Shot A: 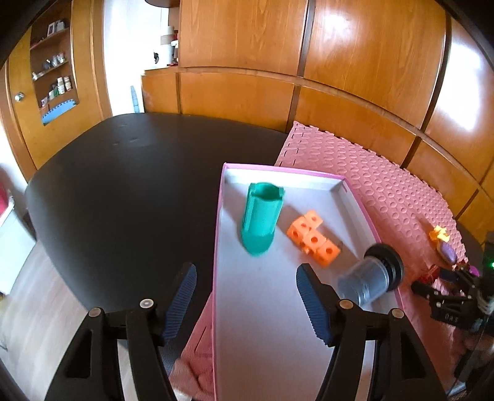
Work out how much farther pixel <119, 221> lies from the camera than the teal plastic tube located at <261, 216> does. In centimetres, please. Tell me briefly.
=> 6.5 centimeters, approximately.
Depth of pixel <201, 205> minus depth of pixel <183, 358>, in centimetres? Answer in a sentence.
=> It's 15.1 centimeters deeper.
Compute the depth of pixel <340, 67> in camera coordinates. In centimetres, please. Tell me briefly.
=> Depth: 31.8 centimeters.
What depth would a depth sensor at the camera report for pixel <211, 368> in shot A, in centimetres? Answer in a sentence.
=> The camera is 12.0 centimeters from pixel <211, 368> in shot A.
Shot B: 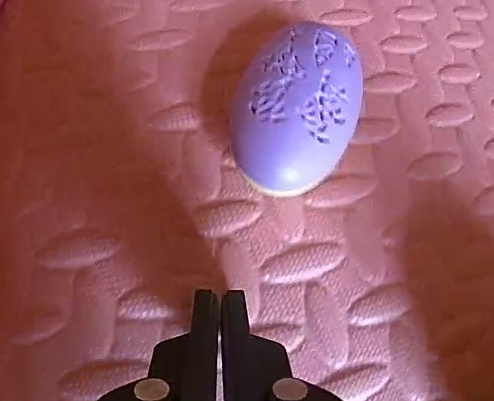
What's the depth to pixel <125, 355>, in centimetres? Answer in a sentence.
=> It's roughly 12.0 centimeters from the lens.
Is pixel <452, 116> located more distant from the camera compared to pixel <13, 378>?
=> Yes.
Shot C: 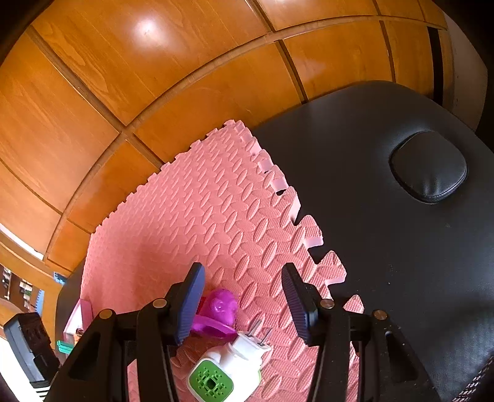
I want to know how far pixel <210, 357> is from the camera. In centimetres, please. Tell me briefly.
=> 11.3 centimeters.
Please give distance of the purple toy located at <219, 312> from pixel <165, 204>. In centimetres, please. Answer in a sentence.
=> The distance is about 24.1 centimeters.
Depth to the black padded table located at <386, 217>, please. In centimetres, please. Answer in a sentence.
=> It's roughly 16.7 centimeters from the lens.
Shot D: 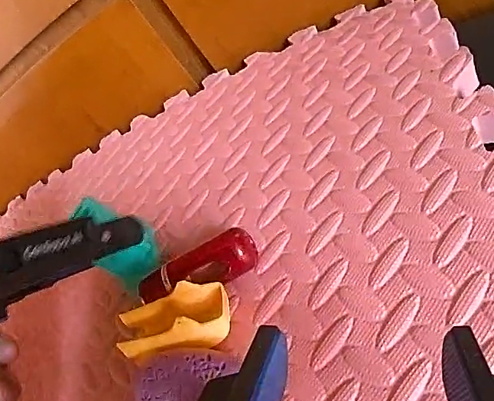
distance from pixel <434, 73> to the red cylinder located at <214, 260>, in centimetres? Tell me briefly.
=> About 17.7 centimeters.
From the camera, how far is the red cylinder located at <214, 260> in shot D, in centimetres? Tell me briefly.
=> Maybe 24.4 centimeters.
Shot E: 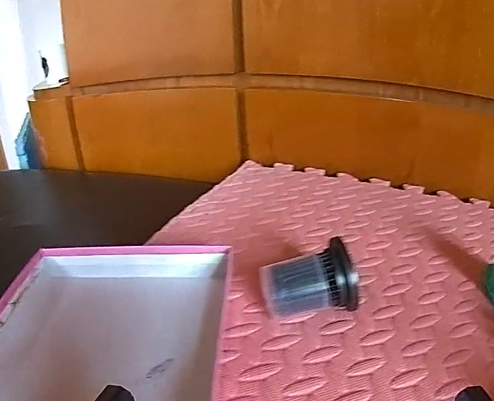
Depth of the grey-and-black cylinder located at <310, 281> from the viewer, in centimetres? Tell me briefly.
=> Approximately 27.6 centimeters.
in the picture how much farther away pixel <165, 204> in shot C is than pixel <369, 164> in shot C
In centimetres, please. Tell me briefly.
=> by 11.8 centimeters
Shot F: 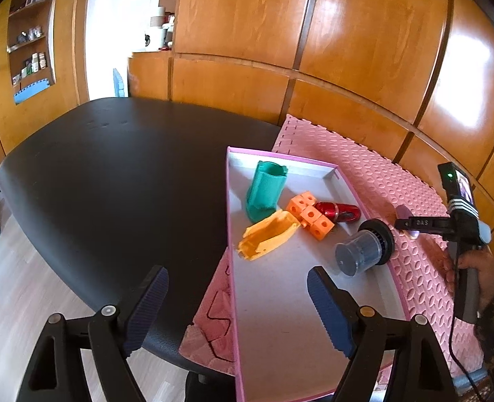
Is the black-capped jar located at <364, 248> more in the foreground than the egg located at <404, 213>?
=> Yes.
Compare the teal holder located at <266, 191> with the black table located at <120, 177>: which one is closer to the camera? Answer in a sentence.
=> That's the teal holder.
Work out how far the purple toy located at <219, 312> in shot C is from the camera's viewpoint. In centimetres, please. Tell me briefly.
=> Depth: 14.4 centimeters.
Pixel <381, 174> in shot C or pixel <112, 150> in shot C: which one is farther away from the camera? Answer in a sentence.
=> The more distant is pixel <112, 150> in shot C.
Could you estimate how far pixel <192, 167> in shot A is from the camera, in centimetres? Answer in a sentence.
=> It's roughly 33.9 centimeters from the lens.
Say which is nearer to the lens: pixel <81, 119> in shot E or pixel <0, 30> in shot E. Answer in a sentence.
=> Pixel <81, 119> in shot E sits closer.
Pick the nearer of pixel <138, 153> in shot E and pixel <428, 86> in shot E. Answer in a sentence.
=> Pixel <428, 86> in shot E is nearer the lens.
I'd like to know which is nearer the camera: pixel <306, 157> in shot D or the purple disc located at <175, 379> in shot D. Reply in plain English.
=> The purple disc located at <175, 379> in shot D, I think.
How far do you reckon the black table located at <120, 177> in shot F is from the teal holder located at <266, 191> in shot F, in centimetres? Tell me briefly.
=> Looks like 24.4 centimeters.
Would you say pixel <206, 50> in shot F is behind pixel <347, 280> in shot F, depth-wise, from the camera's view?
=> Yes.
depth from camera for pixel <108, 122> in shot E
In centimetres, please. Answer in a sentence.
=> Pixel <108, 122> in shot E sits about 71.1 centimeters away.
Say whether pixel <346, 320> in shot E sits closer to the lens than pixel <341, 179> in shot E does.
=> Yes.
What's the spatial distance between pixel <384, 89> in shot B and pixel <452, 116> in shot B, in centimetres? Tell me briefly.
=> Somewhere around 3.4 centimeters.
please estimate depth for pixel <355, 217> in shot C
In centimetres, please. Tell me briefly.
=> 17.4 centimeters from the camera.
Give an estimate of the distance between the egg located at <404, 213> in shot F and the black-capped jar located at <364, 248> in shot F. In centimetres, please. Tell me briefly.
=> Around 20.4 centimeters, point to point.
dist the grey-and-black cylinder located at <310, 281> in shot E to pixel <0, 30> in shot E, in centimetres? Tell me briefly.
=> About 190.4 centimeters apart.
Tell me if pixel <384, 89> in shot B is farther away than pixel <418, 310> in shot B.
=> Yes.
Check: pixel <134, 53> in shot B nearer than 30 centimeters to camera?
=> Yes.
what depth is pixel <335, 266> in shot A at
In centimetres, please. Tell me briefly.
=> About 19.2 centimeters from the camera.
